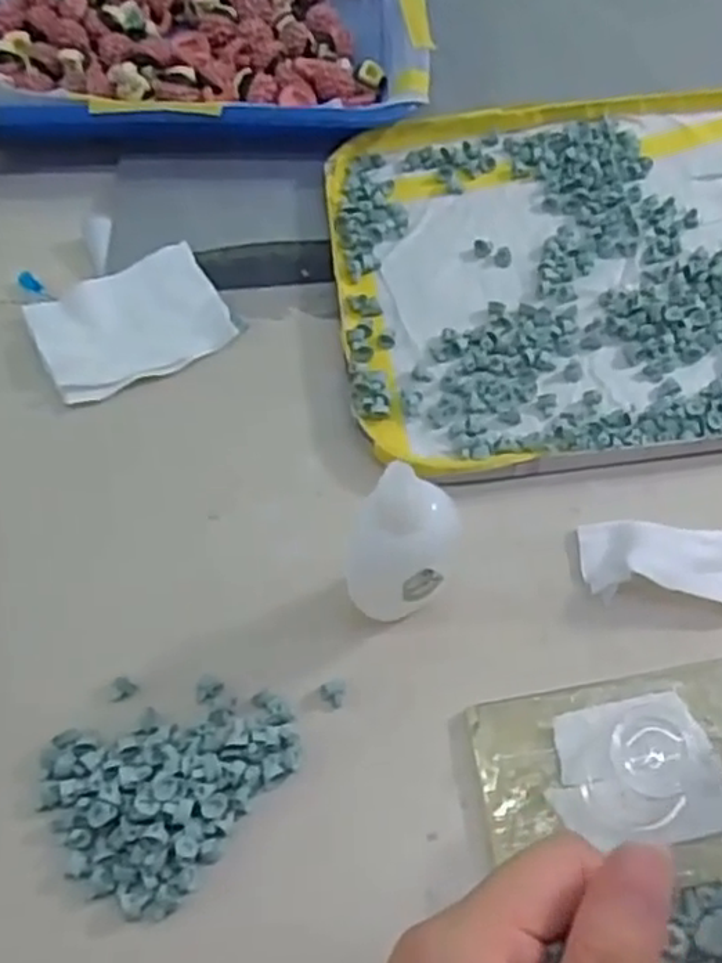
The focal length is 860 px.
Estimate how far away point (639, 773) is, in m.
0.258
